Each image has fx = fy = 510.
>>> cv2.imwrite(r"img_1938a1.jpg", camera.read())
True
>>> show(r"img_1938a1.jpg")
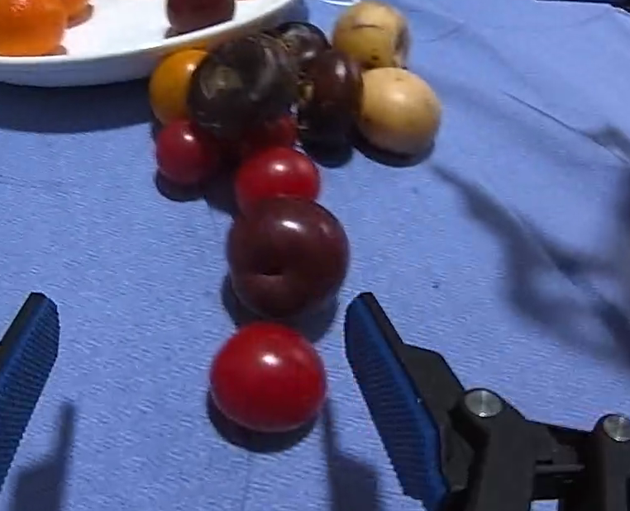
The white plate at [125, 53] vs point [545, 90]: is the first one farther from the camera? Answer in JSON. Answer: {"estimate": false}
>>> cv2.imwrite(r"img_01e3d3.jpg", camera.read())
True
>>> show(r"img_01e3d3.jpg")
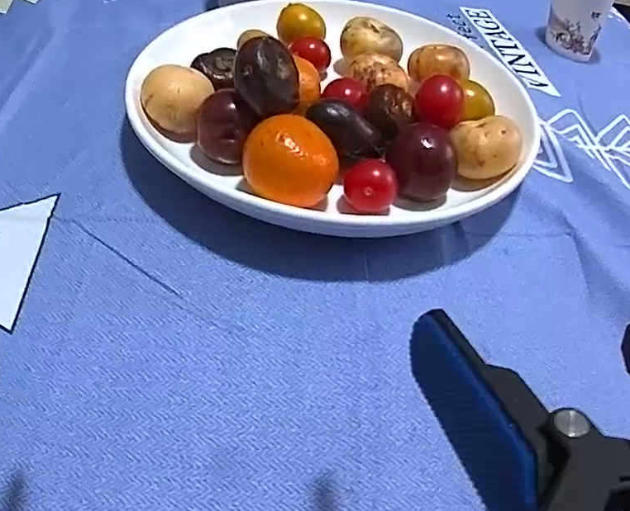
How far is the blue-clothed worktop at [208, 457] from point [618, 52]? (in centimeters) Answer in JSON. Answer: {"estimate_cm": 56}
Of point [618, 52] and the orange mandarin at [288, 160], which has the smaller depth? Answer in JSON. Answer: {"estimate": "orange mandarin at [288, 160]"}
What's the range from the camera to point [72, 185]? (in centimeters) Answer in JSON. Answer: {"estimate_cm": 26}
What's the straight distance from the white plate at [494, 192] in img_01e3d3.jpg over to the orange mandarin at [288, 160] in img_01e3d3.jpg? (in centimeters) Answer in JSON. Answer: {"estimate_cm": 10}
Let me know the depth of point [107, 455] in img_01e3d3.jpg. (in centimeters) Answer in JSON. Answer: {"estimate_cm": 17}
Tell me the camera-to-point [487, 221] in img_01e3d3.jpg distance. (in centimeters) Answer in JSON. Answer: {"estimate_cm": 28}
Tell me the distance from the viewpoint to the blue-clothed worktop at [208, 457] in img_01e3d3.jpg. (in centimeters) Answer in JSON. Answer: {"estimate_cm": 18}
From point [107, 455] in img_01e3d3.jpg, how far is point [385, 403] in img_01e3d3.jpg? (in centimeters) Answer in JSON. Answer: {"estimate_cm": 11}
